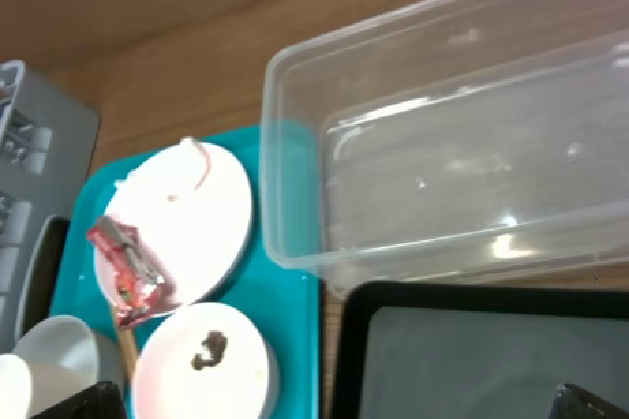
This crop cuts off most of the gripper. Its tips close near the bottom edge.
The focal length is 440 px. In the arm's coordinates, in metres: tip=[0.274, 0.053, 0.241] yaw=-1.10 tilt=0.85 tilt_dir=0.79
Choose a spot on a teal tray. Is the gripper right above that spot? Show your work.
Teal tray: at (270, 292)
Going straight down, the gripper lands at: (452, 413)
Offset right in the image ≈ -0.153 m
Offset up in the image ≈ 0.101 m
Image right, in the arm's axes = (cos(yaw), sin(yaw)) = (cos(-1.10), sin(-1.10)) = (0.454, -0.891)
Image up, in the arm's axes = (-sin(yaw), cos(yaw)) = (0.891, 0.454)
Move = offset right × image right + offset up × image up = -0.153 × (0.454, -0.891) + 0.101 × (0.891, 0.454) = (0.021, 0.182) m
New position = tip + move = (0.274, 0.053) + (0.021, 0.182) = (0.295, 0.235) m
Length of the move = √(0.021² + 0.182²) = 0.183 m
Lined up (within 0.02 m)? 0.183 ≥ 0.02, so no
